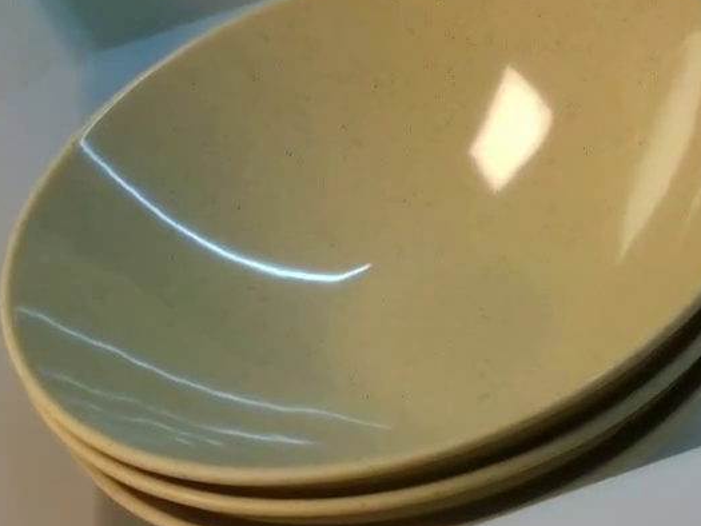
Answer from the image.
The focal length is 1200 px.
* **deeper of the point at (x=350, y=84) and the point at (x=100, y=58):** point at (x=100, y=58)
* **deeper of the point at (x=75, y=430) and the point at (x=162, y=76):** point at (x=162, y=76)
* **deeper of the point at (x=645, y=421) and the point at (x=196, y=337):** point at (x=196, y=337)
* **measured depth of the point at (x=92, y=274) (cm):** 37.2
